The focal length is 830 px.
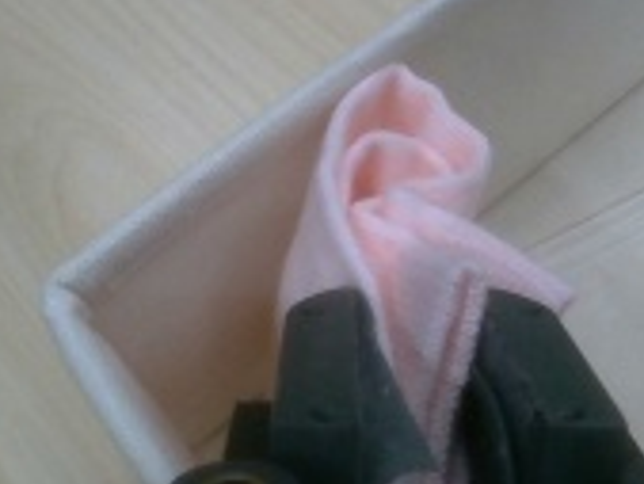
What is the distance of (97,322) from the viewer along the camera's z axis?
127 mm

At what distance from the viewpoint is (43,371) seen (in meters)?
0.217

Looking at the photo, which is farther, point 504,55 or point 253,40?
point 253,40

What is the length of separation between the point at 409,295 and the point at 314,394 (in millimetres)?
23

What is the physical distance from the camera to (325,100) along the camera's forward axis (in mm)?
113

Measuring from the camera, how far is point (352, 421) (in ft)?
0.241

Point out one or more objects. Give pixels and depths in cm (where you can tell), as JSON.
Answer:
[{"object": "long white box", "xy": [295, 161], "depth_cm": 11.9}, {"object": "pink cloth", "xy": [398, 188]}]

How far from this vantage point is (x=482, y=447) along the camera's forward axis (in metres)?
0.084

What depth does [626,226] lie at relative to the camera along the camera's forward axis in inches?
8.47

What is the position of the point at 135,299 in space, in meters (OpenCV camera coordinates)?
(-0.029, 0.009, 0.131)

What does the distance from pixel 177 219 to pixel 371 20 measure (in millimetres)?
156

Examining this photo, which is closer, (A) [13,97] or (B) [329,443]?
(B) [329,443]

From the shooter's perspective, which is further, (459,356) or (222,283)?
(222,283)

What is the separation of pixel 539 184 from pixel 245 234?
0.110 m

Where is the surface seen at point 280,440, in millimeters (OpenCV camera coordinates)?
(-4, 18, 73)

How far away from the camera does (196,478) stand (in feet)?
0.230

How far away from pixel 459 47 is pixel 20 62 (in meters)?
0.165

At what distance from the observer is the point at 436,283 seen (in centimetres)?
9.6
